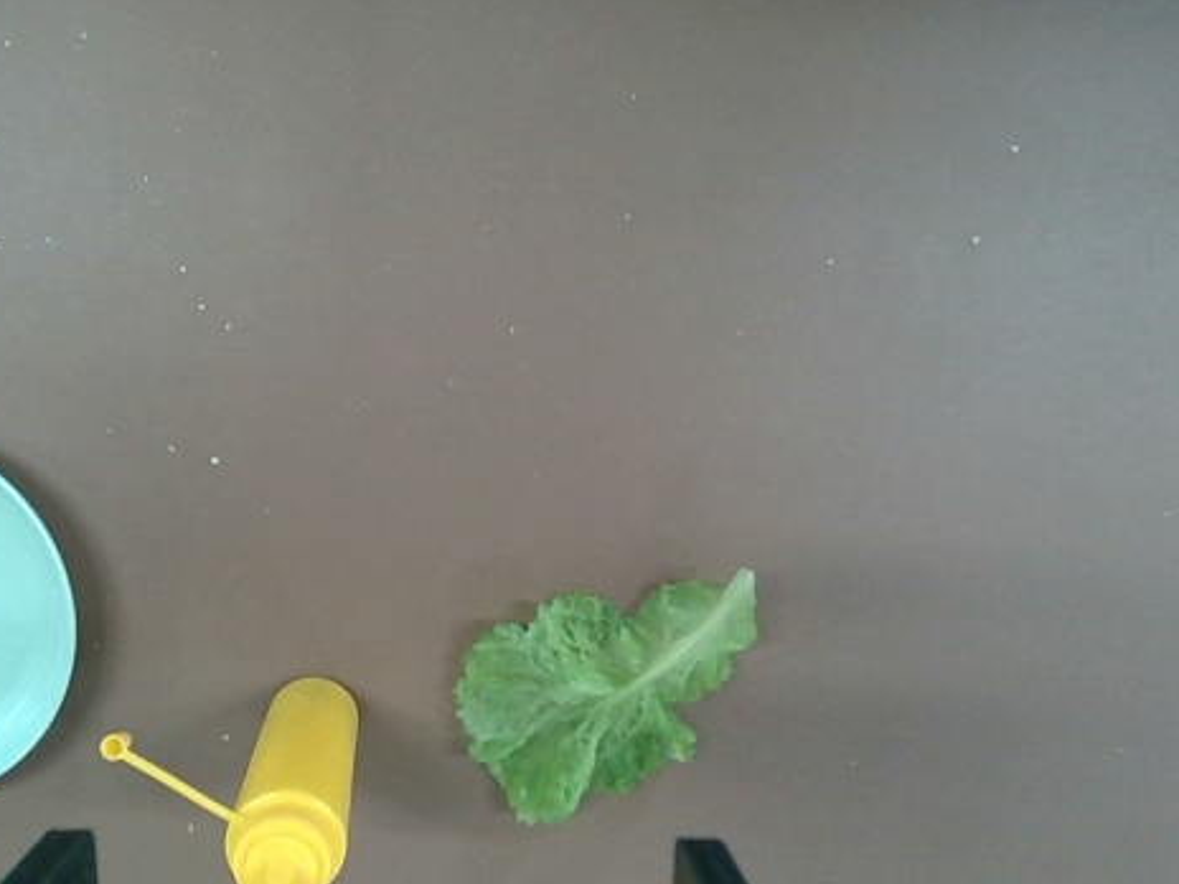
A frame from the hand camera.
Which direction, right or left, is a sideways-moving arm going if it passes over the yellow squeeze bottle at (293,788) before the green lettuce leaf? Right
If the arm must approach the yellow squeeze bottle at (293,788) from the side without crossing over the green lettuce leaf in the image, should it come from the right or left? Left
